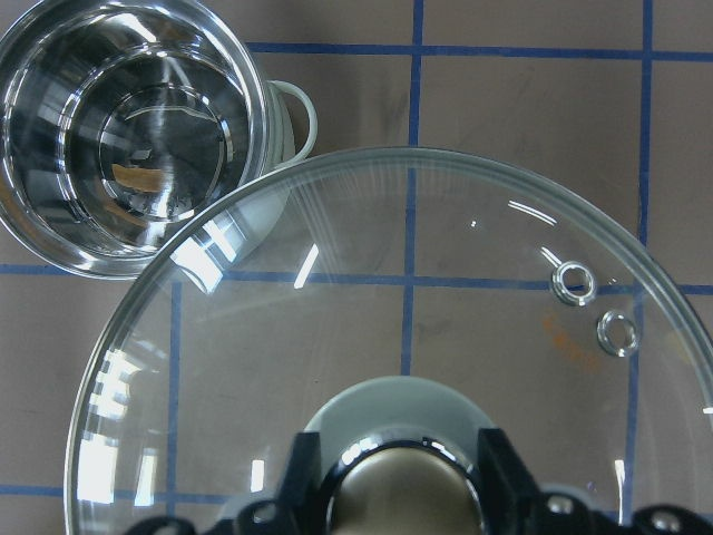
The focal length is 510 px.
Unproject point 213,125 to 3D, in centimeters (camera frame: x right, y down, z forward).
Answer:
(-14.3, -13.2, 49.1)

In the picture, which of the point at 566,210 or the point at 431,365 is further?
the point at 431,365

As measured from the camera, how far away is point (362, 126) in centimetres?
52.9

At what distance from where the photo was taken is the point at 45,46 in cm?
42.1

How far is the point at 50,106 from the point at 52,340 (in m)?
0.24

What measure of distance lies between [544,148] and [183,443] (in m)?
0.45

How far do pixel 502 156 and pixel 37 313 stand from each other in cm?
51.4

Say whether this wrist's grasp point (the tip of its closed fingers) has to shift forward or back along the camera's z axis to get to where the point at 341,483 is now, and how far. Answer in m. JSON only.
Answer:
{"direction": "back", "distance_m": 0.029}

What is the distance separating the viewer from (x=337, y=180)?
215 mm

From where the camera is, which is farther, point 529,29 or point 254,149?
point 529,29

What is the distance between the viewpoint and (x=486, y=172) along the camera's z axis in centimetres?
20.4

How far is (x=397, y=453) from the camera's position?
132 millimetres

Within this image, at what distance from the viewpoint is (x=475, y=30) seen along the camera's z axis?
20.65 inches

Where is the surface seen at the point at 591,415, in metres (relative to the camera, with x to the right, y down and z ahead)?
(0.215, 0.143, 0.486)

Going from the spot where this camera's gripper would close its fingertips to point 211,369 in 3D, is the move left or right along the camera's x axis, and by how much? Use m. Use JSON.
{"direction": "left", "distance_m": 0.080}

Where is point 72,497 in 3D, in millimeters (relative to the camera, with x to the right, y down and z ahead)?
(-107, 86, 189)

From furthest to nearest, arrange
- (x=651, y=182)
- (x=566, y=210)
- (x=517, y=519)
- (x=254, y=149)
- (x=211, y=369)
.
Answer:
(x=651, y=182) → (x=254, y=149) → (x=211, y=369) → (x=566, y=210) → (x=517, y=519)

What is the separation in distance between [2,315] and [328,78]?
16.74 inches

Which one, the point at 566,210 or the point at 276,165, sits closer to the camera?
the point at 566,210

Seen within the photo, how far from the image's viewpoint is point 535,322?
48.2cm

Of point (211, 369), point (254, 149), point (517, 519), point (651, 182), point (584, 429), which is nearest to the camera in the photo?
point (517, 519)

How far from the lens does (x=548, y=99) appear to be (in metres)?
0.52

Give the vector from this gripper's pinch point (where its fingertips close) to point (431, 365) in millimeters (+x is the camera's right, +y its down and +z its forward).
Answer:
(57, 39, 348)

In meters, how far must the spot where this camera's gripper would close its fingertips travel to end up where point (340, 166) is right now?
0.11

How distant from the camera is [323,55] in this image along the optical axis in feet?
1.74

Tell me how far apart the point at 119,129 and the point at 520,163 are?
1.299 ft

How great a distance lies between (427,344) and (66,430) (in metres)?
0.39
